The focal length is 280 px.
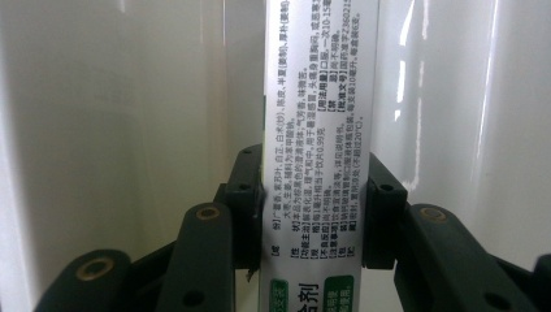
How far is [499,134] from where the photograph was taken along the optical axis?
0.168 m

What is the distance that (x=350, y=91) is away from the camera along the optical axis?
0.073 metres

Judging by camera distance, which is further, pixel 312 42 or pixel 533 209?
pixel 533 209

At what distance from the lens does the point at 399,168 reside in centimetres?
17.4

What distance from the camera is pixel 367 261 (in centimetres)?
8.1

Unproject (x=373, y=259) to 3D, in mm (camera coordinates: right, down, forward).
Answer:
(28, 30, 80)

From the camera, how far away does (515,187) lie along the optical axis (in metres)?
0.173

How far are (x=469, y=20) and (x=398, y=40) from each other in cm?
4.0

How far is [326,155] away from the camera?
75mm

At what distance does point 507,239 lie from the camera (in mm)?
179

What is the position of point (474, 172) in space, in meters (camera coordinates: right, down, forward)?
(0.123, 0.010, 0.173)

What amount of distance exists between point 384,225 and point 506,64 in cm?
15.0

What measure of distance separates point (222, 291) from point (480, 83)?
0.183 m

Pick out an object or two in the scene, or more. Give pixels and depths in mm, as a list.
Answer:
- printed box (319, 130): 74 mm

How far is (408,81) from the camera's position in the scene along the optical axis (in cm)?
16.4

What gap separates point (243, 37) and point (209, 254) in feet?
0.450

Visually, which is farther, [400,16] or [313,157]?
[400,16]

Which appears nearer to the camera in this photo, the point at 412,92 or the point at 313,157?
the point at 313,157
